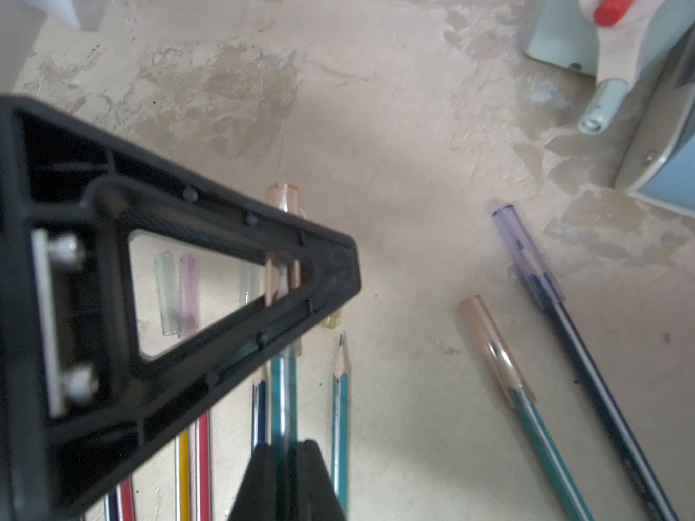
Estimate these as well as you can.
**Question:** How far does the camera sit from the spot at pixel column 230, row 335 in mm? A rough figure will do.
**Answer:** 80 millimetres.

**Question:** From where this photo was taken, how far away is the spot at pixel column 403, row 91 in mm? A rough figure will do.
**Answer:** 220 millimetres.

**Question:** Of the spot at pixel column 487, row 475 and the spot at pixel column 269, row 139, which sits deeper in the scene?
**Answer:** The spot at pixel column 269, row 139.

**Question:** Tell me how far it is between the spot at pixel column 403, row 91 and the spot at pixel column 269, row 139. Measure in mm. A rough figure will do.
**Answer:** 86 millimetres.

